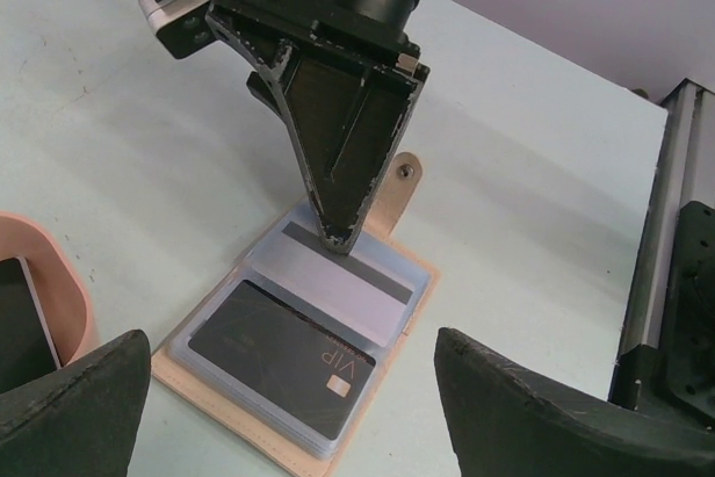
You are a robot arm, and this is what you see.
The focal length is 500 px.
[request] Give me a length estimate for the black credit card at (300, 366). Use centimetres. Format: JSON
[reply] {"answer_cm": 8.6}
